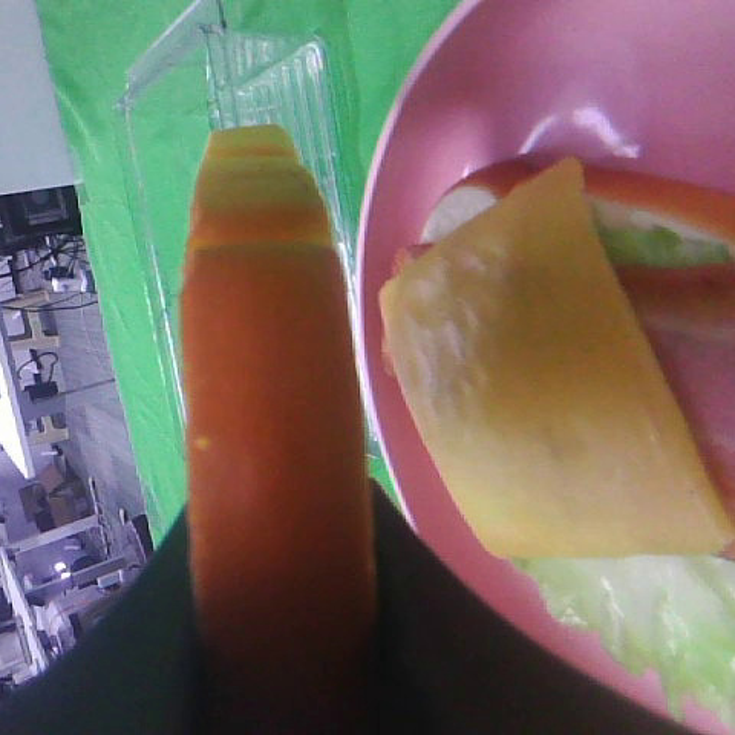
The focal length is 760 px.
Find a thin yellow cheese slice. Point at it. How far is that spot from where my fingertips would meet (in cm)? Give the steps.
Where the fingertips would meet: at (270, 538), depth ≈ 12.0 cm
Thin yellow cheese slice: at (550, 420), depth ≈ 17.8 cm
Forward = object depth − fingertip depth = 17.8 − 12.0 = 5.8 cm
Right of the fingertips ≈ 6.5 cm
Down from the fingertips ≈ -1.2 cm
Distance = √(forward² + right² + down²) = √(5.8² + 6.5² + (-1.2)²) = 8.8 cm
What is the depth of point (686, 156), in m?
0.176
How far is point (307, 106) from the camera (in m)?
0.324
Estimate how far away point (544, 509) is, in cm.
18.8
